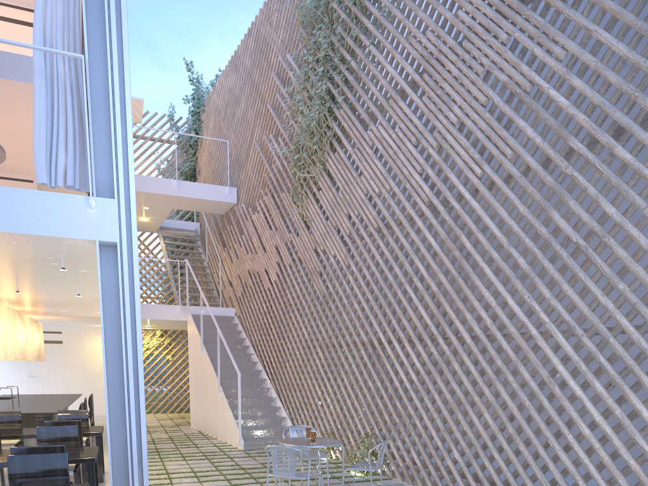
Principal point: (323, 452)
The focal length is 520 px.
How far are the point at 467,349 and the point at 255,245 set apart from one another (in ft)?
11.1

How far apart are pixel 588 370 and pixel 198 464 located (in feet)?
8.86

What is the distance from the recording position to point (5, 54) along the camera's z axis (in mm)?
3371

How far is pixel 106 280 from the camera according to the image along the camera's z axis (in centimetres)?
220

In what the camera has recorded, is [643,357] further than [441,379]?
No

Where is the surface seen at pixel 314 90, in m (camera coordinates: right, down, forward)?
(-0.07, -2.72, 3.91)

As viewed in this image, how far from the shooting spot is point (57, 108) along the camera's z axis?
2.08 meters

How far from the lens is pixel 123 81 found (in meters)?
2.07

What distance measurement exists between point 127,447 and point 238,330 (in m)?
3.78

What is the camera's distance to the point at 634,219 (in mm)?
3134

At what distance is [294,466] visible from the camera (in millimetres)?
2497

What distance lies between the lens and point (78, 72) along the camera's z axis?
210 cm

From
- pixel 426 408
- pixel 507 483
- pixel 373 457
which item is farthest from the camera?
pixel 373 457

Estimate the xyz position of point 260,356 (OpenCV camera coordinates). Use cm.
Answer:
(-68, -102, 555)

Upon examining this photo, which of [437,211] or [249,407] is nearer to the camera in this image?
[437,211]

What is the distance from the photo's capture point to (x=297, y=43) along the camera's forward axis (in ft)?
14.6

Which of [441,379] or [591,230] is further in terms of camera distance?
[441,379]

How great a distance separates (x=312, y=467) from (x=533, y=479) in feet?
5.49

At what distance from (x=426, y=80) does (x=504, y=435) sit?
100 inches

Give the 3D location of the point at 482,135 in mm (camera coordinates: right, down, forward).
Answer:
(791, -1584, 2599)

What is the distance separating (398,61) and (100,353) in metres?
5.56

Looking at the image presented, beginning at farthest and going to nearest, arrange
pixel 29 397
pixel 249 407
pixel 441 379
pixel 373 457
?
1. pixel 29 397
2. pixel 249 407
3. pixel 373 457
4. pixel 441 379

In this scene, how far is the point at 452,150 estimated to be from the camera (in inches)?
110
